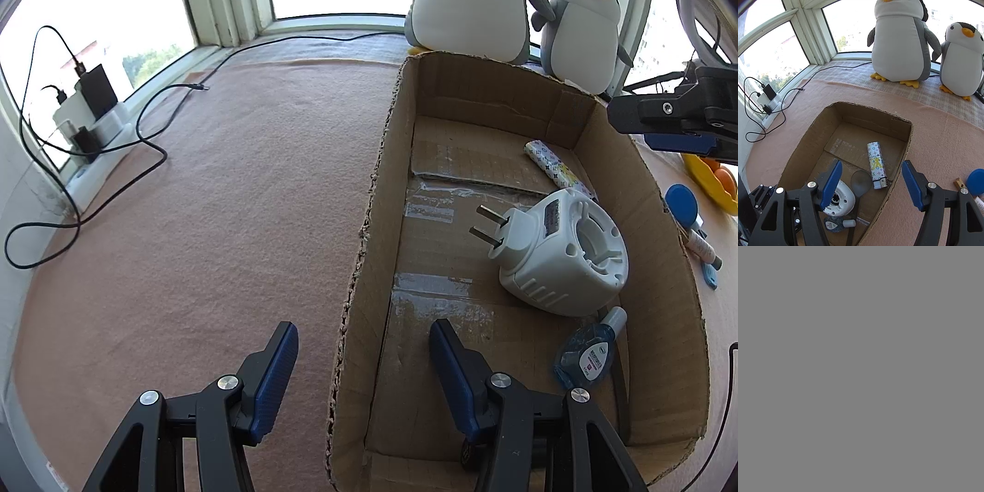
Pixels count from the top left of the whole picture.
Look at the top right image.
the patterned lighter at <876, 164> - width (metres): 0.023
